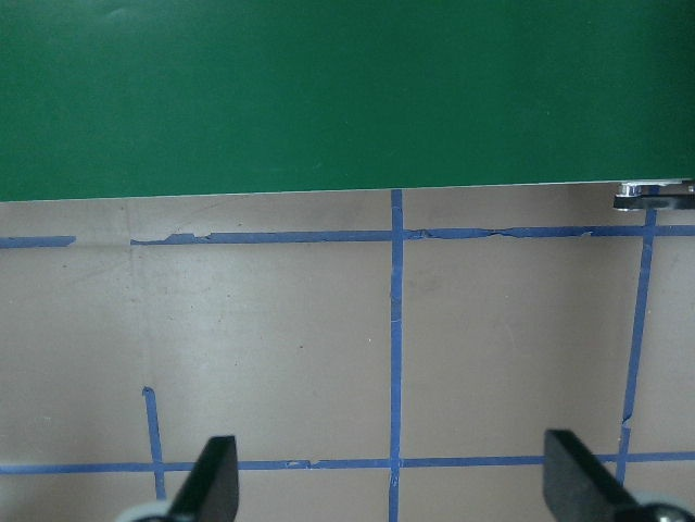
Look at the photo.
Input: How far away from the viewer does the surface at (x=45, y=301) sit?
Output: 48.1 centimeters
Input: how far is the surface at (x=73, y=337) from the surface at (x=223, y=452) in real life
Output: 42.8 centimeters
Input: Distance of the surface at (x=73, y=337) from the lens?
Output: 48.9 centimeters
